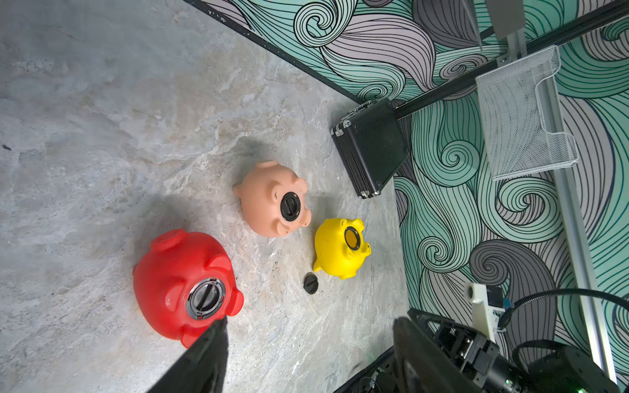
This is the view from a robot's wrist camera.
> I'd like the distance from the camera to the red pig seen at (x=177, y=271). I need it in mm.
229
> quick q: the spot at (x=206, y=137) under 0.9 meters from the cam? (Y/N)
Y
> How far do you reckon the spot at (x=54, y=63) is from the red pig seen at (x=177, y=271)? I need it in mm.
285
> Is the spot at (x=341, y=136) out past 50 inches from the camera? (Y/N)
N
